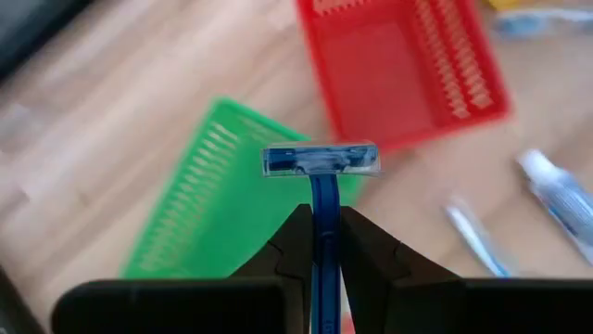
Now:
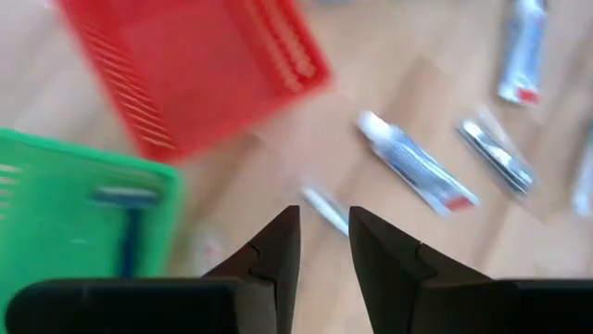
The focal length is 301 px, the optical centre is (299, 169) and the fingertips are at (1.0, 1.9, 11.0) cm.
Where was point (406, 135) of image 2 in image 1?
[577, 183]
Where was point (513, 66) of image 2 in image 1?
out of view
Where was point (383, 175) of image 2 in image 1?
[534, 214]
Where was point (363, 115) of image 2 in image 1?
[528, 153]
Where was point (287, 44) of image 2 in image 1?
[468, 77]
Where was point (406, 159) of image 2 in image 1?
[571, 205]
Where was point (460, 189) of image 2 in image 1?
out of view
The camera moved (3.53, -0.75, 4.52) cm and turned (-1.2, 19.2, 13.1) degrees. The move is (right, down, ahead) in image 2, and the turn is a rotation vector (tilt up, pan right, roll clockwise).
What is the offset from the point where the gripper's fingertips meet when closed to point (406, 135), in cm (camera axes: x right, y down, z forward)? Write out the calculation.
In image 1: (577, 183)
Lens distortion: small, but the shift is too small to rely on once the turn is undone
Depth ≈ 22.2 cm
Right of the camera = (x - centre x) × depth / focal length = (406 - 299) × 22.2 / 301 = 7.9 cm
Down from the camera = (y - centre y) × depth / focal length = (135 - 169) × 22.2 / 301 = -2.5 cm
Offset = (right, down, depth) - fingertips = (7.9, -2.5, 22.2) - (1.0, 1.9, 11.0) = (6.9, -4.4, 11.2) cm
Would the fingertips close on that exact spot? no
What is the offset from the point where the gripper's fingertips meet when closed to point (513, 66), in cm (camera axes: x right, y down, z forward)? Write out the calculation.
In image 1: out of view, so can't triangulate
Depth ≈ 25.9 cm
Right of the camera ≈ 18.7 cm
Down from the camera ≈ -9.0 cm
Offset = (right, down, depth) - fingertips = (18.7, -9.0, 25.9) - (1.0, 1.9, 11.0) = (17.7, -10.9, 14.9) cm
Would the fingertips close on that exact spot? no
